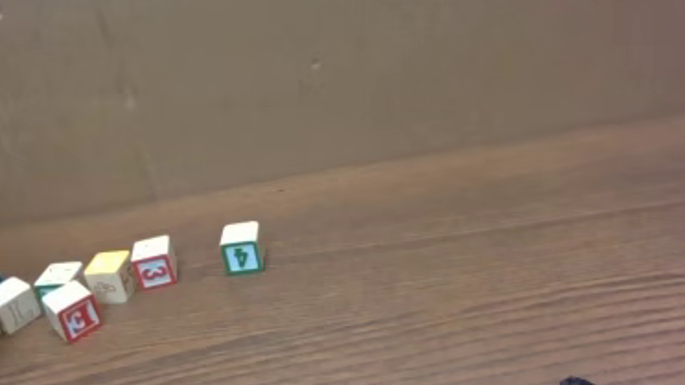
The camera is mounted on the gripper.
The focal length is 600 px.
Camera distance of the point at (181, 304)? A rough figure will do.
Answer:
Maybe 45cm.
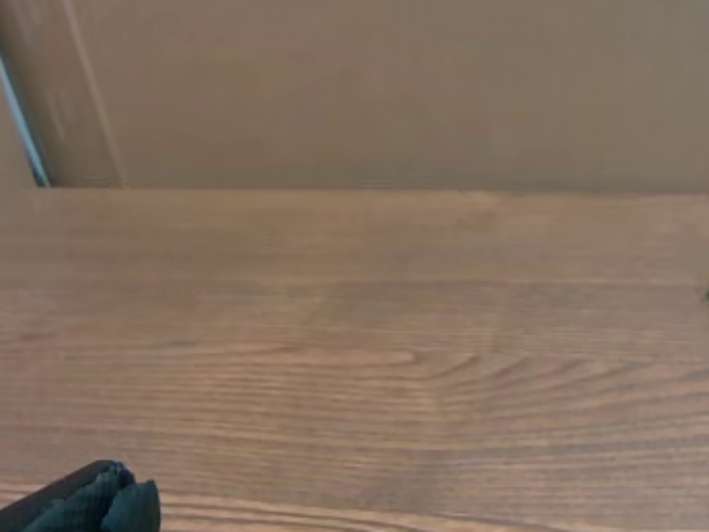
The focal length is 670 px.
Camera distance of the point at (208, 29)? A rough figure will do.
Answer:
Maybe 63cm.
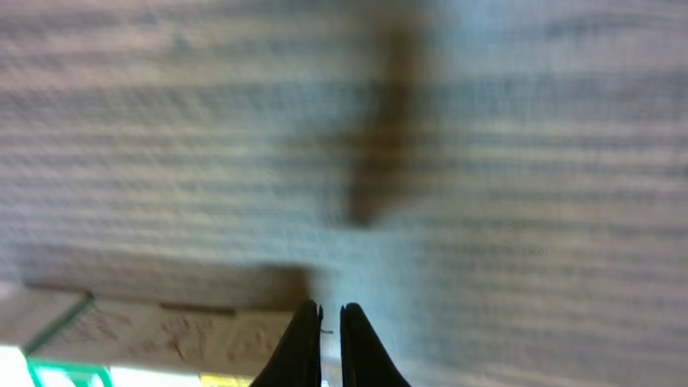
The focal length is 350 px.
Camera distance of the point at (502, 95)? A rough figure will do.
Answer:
Maybe 9cm.
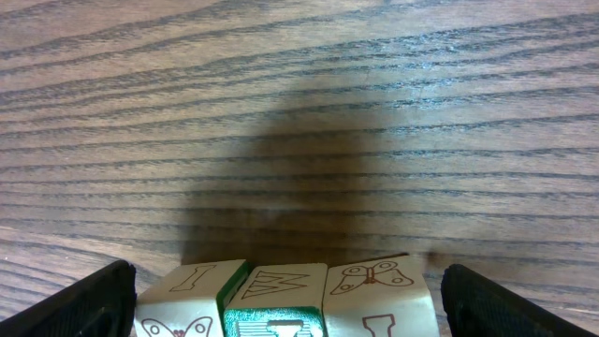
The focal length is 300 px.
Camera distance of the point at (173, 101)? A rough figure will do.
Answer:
Maybe 12cm.
